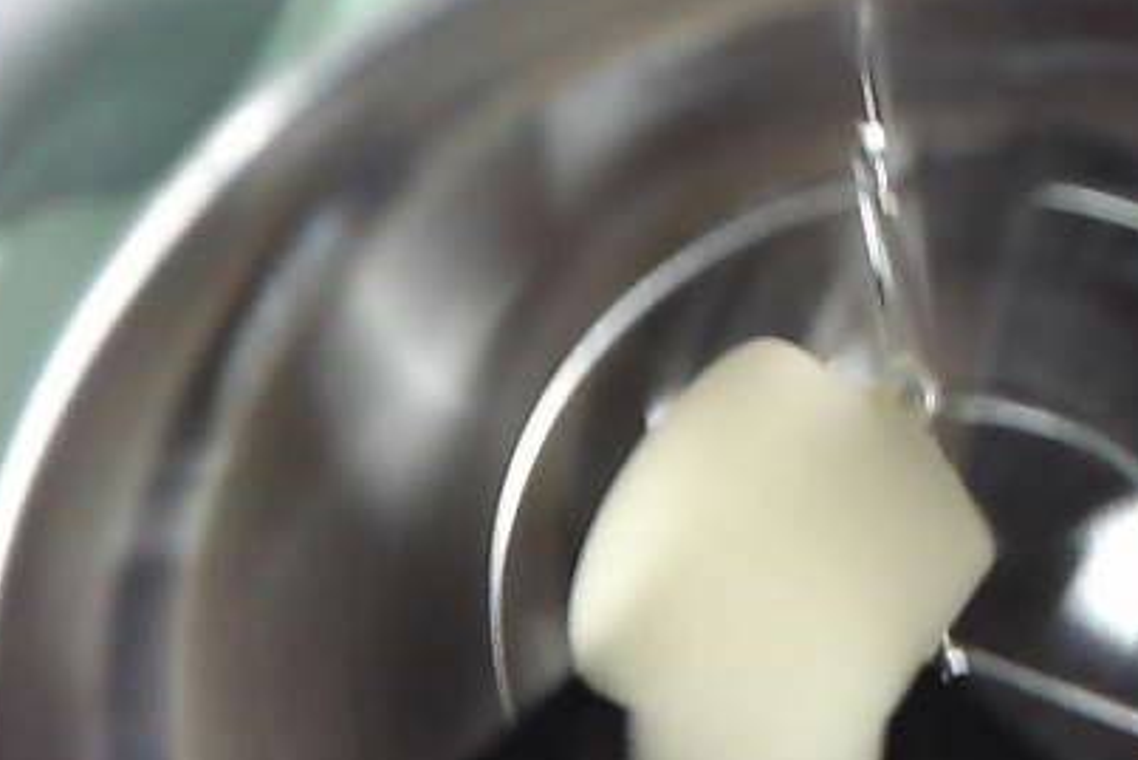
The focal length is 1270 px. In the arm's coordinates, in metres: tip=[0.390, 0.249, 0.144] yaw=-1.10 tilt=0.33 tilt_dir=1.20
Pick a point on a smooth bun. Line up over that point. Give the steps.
Smooth bun: at (769, 639)
Where the gripper would land: (758, 675)
Gap right in the picture ≈ 0.005 m
Gap up in the picture ≈ 0.011 m
Picture right, in the arm's axes = (cos(yaw), sin(yaw)) = (cos(-1.10), sin(-1.10)) = (0.454, -0.891)
Picture up, in the arm's axes = (-sin(yaw), cos(yaw)) = (0.891, 0.454)
Move = gap right × picture right + gap up × picture up = 0.005 × (0.454, -0.891) + 0.011 × (0.891, 0.454) = (0.012, 0.001) m
Target = tip + move = (0.390, 0.249) + (0.012, 0.001) = (0.402, 0.250) m
Length of the move = √(0.012² + 0.001²) = 0.012 m
Lined up to begin with (within 0.02 m)? 0.012 < 0.02, so yes
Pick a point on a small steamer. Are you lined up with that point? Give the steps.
Small steamer: at (193, 628)
Where the gripper would land: (758, 675)
Gap right in the picture ≈ -0.051 m
Gap up in the picture ≈ 0.005 m
Picture right, in the arm's axes = (cos(yaw), sin(yaw)) = (cos(-1.10), sin(-1.10)) = (0.454, -0.891)
Picture up, in the arm's axes = (-sin(yaw), cos(yaw)) = (0.891, 0.454)
Move = gap right × picture right + gap up × picture up = -0.051 × (0.454, -0.891) + 0.005 × (0.891, 0.454) = (-0.019, 0.048) m
Target = tip + move = (0.390, 0.249) + (-0.019, 0.048) = (0.371, 0.297) m
Length of the move = √((-0.019)² + 0.048²) = 0.052 m
Lined up (within 0.02 m)? 0.052 ≥ 0.02, so no
